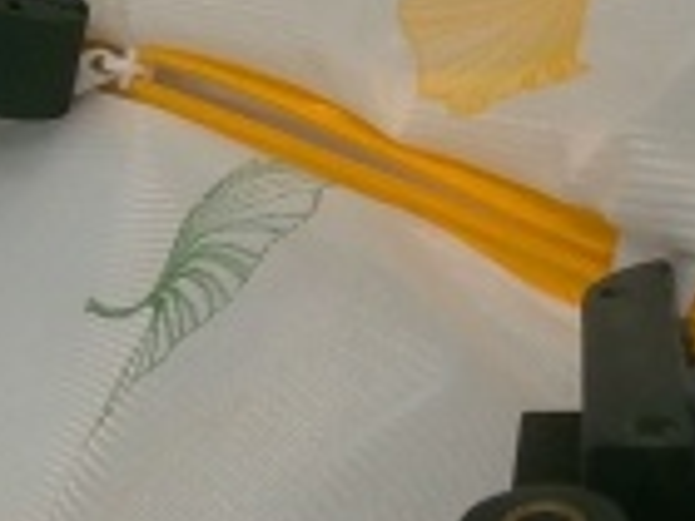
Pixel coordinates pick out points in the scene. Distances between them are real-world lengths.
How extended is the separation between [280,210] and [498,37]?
4.7cm

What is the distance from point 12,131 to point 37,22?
1.26 inches

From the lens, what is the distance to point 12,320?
0.695ft

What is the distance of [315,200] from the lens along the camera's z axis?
18.9cm

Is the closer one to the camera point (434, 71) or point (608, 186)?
point (608, 186)

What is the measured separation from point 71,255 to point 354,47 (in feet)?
0.209

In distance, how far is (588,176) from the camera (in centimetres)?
13.6

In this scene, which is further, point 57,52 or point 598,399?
point 57,52

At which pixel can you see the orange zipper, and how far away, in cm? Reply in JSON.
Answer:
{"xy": [364, 156], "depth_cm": 18.7}

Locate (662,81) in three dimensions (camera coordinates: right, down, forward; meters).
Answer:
(0.044, -0.025, 0.147)

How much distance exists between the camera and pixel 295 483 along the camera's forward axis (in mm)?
157

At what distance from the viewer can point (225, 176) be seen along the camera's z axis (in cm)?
20.2

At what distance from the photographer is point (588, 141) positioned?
5.76 inches

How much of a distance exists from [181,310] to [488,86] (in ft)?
0.207

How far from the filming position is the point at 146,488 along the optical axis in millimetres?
175

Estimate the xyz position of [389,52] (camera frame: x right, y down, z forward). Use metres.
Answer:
(0.008, -0.036, 0.193)

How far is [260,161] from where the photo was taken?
20.0 cm

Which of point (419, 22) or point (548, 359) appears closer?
point (548, 359)
